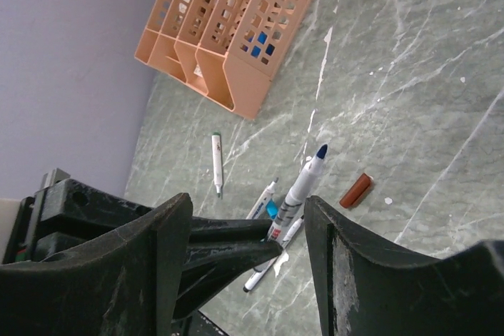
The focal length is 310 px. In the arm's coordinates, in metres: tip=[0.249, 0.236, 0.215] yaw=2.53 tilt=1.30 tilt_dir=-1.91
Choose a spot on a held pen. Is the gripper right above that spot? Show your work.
Held pen: pixel (301, 186)
Spot straight below the gripper: (405, 234)
Gap right in the image ≈ 0.021 m, after correcting for the viewing angle (in raw pixels, the point is left of the landing spot)
Gap up in the image ≈ 0.007 m
Image right, in the arm's axes = (cos(yaw), sin(yaw)) = (cos(2.53), sin(2.53)) = (-0.819, 0.574)
Image up, in the arm's axes = (-sin(yaw), cos(yaw)) = (-0.574, -0.819)
Move = gap right × image right + gap up × image up = 0.021 × (-0.819, 0.574) + 0.007 × (-0.574, -0.819) = (-0.021, 0.006) m
New position = tip + move = (0.249, 0.236) + (-0.021, 0.006) = (0.228, 0.242) m
Distance to move = √((-0.021)² + 0.006²) = 0.022 m
Lined up (within 0.02 m)? 0.022 ≥ 0.02, so no
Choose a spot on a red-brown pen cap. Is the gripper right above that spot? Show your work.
Red-brown pen cap: pixel (356, 190)
Spot straight below the gripper: (405, 234)
Gap right in the image ≈ -0.039 m
Gap up in the image ≈ 0.046 m
Image right, in the arm's axes = (cos(yaw), sin(yaw)) = (cos(2.53), sin(2.53)) = (-0.819, 0.574)
Image up, in the arm's axes = (-sin(yaw), cos(yaw)) = (-0.574, -0.819)
Move = gap right × image right + gap up × image up = -0.039 × (-0.819, 0.574) + 0.046 × (-0.574, -0.819) = (0.006, -0.060) m
New position = tip + move = (0.249, 0.236) + (0.006, -0.060) = (0.255, 0.176) m
Distance to move = √(0.006² + (-0.060)²) = 0.060 m
Lined up (within 0.02 m)? 0.060 ≥ 0.02, so no
